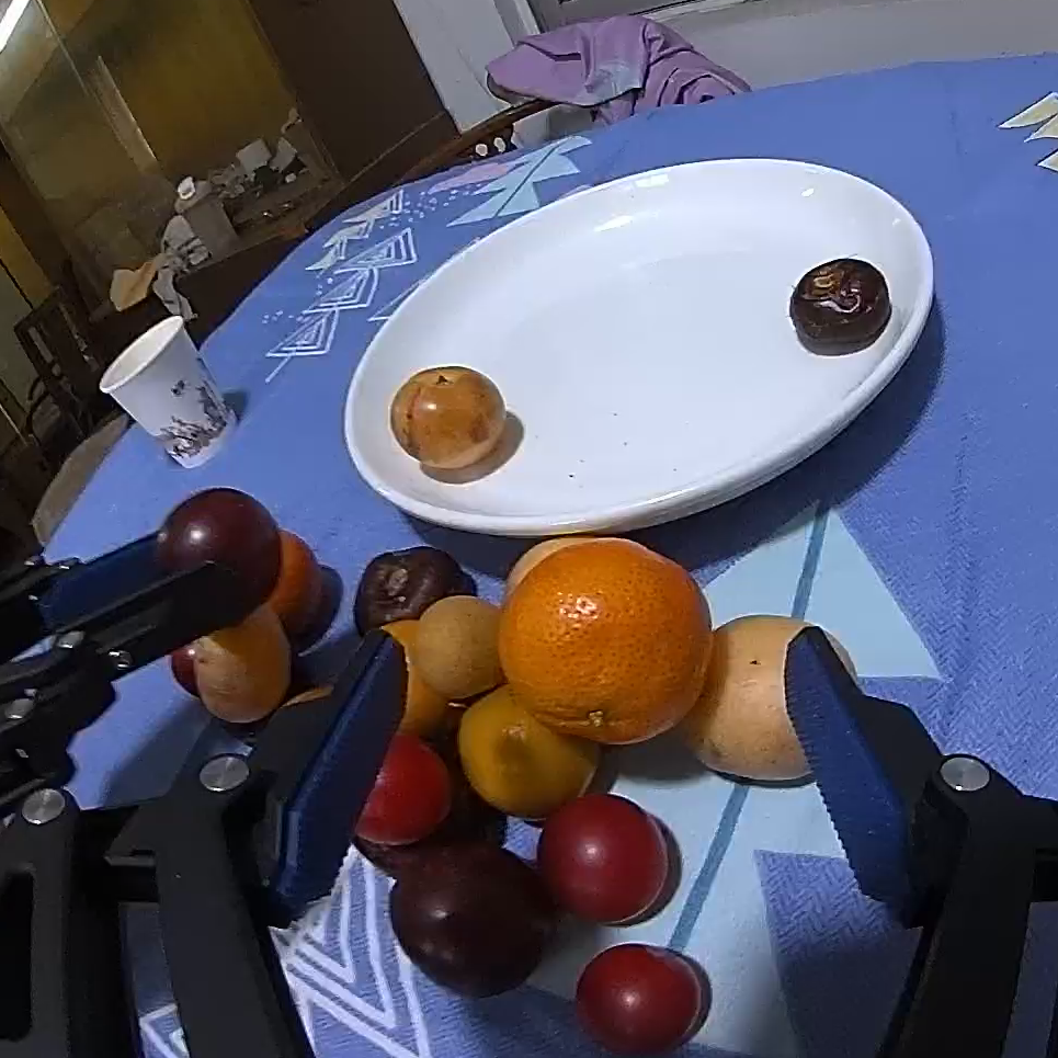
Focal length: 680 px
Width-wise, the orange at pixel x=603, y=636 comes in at 45 mm.
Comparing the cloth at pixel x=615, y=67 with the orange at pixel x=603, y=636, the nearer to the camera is the orange.
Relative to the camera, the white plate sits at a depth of 310 mm.
